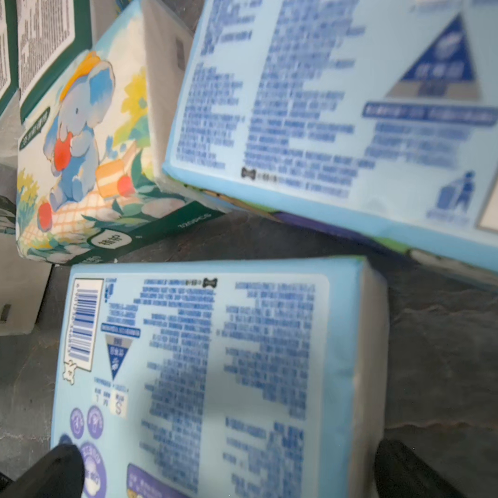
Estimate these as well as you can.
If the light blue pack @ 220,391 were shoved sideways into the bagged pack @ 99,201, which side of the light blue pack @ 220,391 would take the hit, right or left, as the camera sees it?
left
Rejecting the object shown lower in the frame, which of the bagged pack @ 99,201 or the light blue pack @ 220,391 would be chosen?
the bagged pack
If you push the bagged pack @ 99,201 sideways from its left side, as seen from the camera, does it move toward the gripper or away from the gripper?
toward the gripper
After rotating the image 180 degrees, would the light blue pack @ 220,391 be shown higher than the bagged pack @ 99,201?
yes
